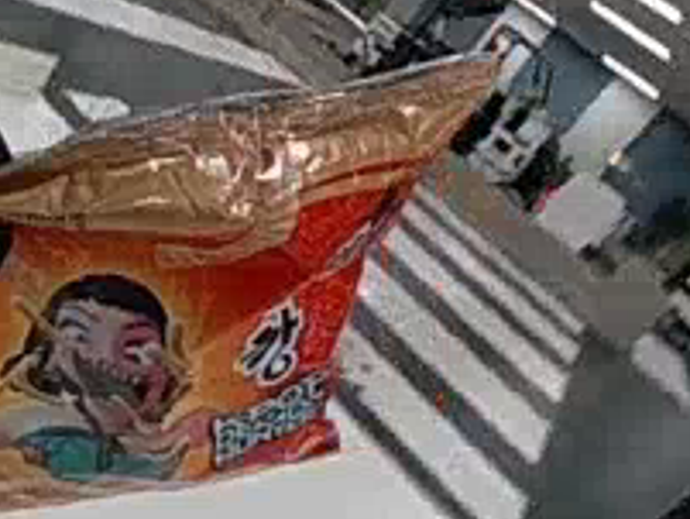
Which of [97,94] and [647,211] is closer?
[97,94]

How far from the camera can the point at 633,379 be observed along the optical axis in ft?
18.79

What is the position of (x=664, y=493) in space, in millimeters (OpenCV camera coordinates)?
(1505, 1109, 3916)

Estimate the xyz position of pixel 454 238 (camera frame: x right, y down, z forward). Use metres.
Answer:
(0.770, -0.161, 5.576)

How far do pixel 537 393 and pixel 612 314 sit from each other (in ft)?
9.38

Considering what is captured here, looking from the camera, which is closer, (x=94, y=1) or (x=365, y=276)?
(x=365, y=276)

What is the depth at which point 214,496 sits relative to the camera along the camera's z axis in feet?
1.39

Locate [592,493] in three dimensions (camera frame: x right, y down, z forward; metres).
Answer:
(0.985, 0.942, 3.285)

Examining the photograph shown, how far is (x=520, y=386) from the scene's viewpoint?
3.76 m

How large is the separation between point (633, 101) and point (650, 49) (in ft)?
13.57

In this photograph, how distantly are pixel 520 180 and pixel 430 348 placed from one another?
23.316 ft

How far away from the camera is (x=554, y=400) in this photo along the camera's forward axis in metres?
3.97

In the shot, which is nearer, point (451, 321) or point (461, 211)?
point (451, 321)

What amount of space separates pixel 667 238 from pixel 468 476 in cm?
1321.7

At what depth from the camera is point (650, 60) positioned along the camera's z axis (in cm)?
1126.2

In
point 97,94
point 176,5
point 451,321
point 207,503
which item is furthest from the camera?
point 176,5

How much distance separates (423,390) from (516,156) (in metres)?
6.75

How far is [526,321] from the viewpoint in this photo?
16.278 ft

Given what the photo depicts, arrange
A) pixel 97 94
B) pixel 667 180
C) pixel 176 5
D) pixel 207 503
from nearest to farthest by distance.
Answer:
pixel 207 503 < pixel 97 94 < pixel 176 5 < pixel 667 180

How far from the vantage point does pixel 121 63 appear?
362.6 cm

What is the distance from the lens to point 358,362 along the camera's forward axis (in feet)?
8.97

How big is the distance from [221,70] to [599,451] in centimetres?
326.2

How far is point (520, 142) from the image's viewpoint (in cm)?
931.9
